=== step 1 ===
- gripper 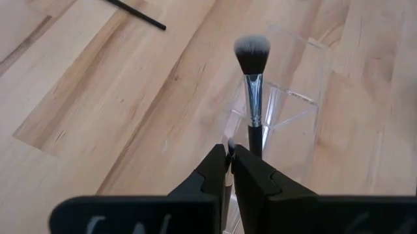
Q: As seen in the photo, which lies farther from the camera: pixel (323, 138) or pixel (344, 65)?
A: pixel (344, 65)
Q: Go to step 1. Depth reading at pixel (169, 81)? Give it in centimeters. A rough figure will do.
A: ~23 centimetres
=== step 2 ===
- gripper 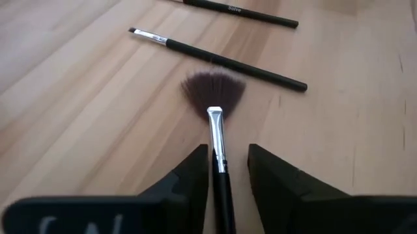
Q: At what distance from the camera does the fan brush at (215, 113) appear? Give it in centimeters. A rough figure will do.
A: ~10 centimetres
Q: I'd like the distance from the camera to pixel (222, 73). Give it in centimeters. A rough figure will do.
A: ~13 centimetres
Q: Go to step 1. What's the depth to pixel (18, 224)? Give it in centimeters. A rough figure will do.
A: ~17 centimetres
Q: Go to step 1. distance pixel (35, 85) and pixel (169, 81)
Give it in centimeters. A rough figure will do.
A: ~13 centimetres
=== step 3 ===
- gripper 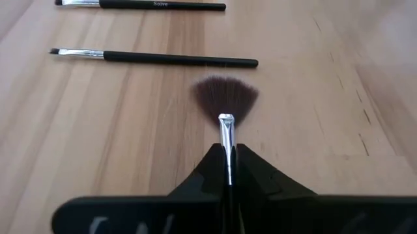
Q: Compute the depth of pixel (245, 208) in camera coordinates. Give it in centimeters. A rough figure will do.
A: ~8 centimetres
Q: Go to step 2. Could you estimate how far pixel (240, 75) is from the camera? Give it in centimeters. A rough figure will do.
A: ~12 centimetres
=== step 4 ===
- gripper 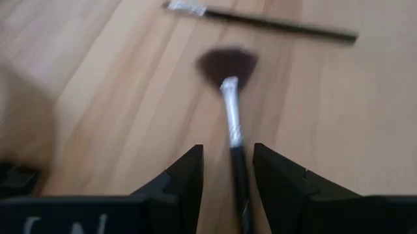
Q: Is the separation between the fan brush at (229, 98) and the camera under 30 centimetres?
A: yes
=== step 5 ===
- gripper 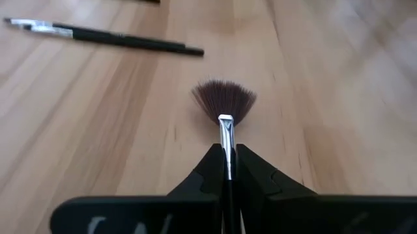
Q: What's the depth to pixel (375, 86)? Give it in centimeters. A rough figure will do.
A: ~20 centimetres
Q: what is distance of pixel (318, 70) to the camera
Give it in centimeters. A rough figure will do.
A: ~20 centimetres
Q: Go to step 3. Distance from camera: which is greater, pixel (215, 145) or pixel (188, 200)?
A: pixel (215, 145)
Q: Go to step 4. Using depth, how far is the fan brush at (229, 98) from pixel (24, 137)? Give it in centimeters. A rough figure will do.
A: ~12 centimetres
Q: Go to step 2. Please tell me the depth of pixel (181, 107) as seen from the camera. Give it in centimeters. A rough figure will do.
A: ~11 centimetres
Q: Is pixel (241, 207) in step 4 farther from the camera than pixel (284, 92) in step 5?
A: no
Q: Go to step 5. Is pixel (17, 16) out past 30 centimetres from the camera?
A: no
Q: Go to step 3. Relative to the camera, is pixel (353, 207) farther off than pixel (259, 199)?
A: no
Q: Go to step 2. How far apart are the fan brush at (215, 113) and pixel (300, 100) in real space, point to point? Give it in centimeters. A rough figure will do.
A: ~5 centimetres
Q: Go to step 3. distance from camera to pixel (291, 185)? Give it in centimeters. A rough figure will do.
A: ~6 centimetres
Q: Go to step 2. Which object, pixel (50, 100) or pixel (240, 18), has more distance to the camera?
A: pixel (240, 18)
